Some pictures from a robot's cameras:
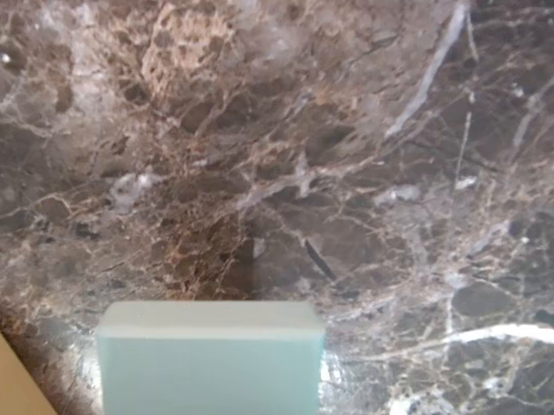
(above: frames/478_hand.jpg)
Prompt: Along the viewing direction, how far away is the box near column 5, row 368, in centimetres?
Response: 10.2 cm

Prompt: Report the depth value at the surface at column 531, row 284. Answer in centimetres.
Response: 14.4 cm

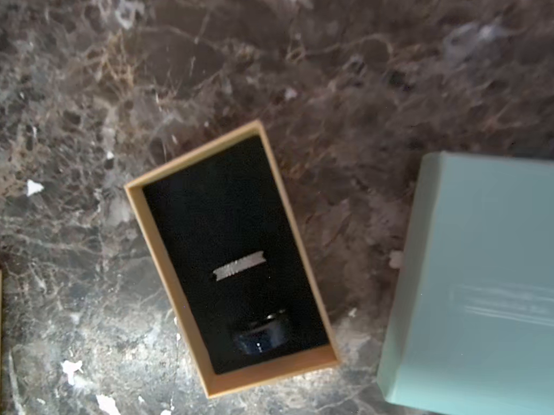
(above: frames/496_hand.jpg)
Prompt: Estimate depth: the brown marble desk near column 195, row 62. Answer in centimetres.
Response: 13.6 cm

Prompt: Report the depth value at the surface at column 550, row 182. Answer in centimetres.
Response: 12.3 cm

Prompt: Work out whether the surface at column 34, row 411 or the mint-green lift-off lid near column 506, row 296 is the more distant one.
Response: the surface at column 34, row 411

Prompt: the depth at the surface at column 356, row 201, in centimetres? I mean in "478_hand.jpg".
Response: 13.1 cm

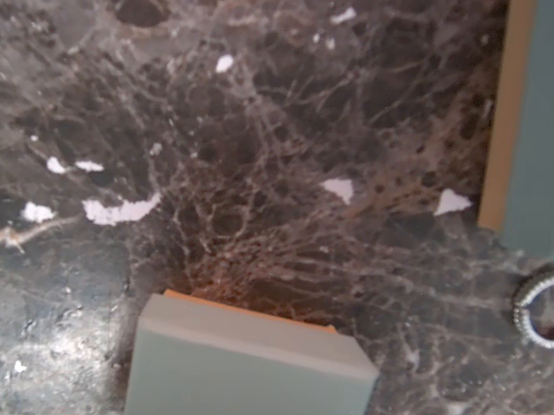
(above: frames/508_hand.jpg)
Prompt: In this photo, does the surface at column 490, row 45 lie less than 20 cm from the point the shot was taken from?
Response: yes

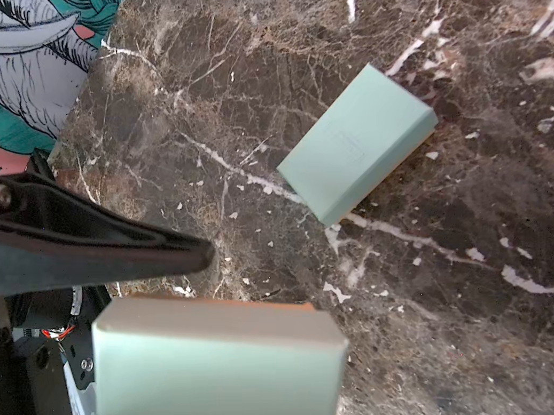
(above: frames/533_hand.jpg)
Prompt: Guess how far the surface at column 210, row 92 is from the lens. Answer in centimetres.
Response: 36.1 cm

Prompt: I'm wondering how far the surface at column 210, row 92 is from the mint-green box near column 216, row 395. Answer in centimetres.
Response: 32.8 cm

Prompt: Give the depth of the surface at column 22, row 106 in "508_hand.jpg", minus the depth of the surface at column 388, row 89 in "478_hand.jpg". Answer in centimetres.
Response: -4.5 cm

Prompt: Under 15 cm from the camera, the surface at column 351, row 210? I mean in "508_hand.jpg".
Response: yes

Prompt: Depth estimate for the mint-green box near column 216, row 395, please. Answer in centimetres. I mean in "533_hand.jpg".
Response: 6.9 cm

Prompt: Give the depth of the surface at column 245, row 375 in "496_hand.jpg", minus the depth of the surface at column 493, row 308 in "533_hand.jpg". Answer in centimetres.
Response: -7.9 cm

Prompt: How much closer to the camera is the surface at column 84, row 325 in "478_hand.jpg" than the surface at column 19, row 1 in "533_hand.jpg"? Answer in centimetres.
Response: 35.8 cm

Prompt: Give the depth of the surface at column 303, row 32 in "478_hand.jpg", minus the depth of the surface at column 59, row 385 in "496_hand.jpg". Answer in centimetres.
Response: -2.5 cm

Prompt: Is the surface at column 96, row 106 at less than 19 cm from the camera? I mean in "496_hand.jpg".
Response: yes

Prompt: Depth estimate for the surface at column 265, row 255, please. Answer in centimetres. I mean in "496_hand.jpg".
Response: 12.6 cm

